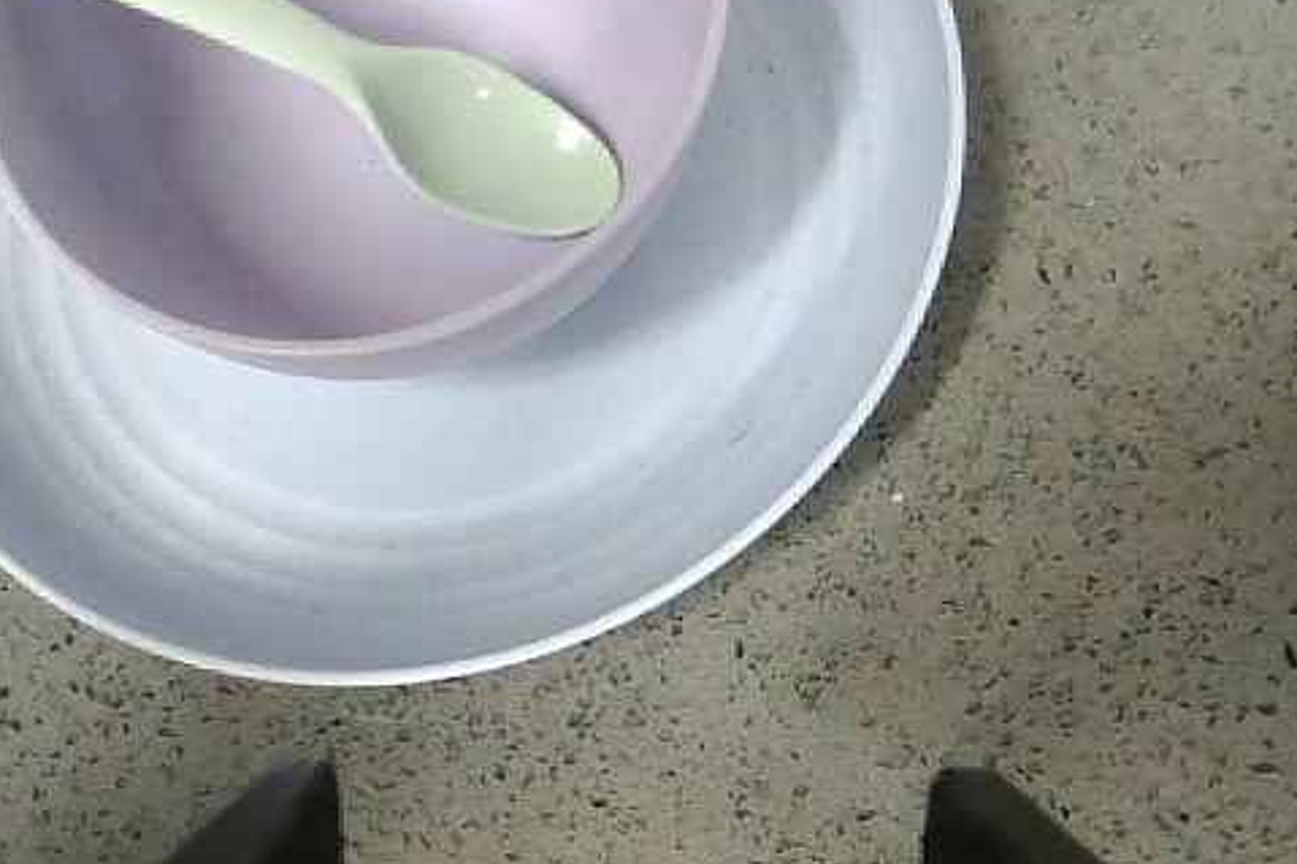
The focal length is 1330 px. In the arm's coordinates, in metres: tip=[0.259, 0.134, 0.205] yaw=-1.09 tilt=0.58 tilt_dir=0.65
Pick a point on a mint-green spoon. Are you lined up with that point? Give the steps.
Mint-green spoon: pixel (383, 93)
Where the gripper would land: (698, 827)
Offset right in the picture ≈ -0.060 m
Offset up in the picture ≈ 0.137 m
Picture right, in the arm's axes = (cos(yaw), sin(yaw)) = (cos(-1.09), sin(-1.09)) = (0.462, -0.887)
Picture up, in the arm's axes = (-sin(yaw), cos(yaw)) = (0.887, 0.462)
Move = offset right × picture right + offset up × picture up = -0.060 × (0.462, -0.887) + 0.137 × (0.887, 0.462) = (0.094, 0.117) m
Goal = tip + move = (0.259, 0.134) + (0.094, 0.117) = (0.353, 0.251) m
Distance to move = √(0.094² + 0.117²) = 0.150 m
Lined up (within 0.02 m)? 0.150 ≥ 0.02, so no
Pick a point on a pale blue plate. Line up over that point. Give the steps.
Pale blue plate: pixel (670, 434)
Where the gripper would land: (698, 827)
Offset right in the picture ≈ -0.006 m
Offset up in the picture ≈ 0.075 m
Picture right, in the arm's axes = (cos(yaw), sin(yaw)) = (cos(-1.09), sin(-1.09)) = (0.462, -0.887)
Picture up, in the arm's axes = (-sin(yaw), cos(yaw)) = (0.887, 0.462)
Move = offset right × picture right + offset up × picture up = -0.006 × (0.462, -0.887) + 0.075 × (0.887, 0.462) = (0.064, 0.040) m
Goal = tip + move = (0.259, 0.134) + (0.064, 0.040) = (0.323, 0.174) m
Distance to move = √(0.064² + 0.040²) = 0.075 m
Lined up before moving (within 0.02 m)? 0.075 ≥ 0.02, so no
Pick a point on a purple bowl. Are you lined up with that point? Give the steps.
Purple bowl: pixel (318, 163)
Where the gripper would land: (698, 827)
Offset right in the picture ≈ -0.082 m
Offset up in the picture ≈ 0.137 m
Picture right, in the arm's axes = (cos(yaw), sin(yaw)) = (cos(-1.09), sin(-1.09)) = (0.462, -0.887)
Picture up, in the arm's axes = (-sin(yaw), cos(yaw)) = (0.887, 0.462)
Move = offset right × picture right + offset up × picture up = -0.082 × (0.462, -0.887) + 0.137 × (0.887, 0.462) = (0.084, 0.136) m
Goal = tip + move = (0.259, 0.134) + (0.084, 0.136) = (0.343, 0.270) m
Distance to move = √(0.084² + 0.136²) = 0.160 m
Lined up (within 0.02 m)? 0.160 ≥ 0.02, so no
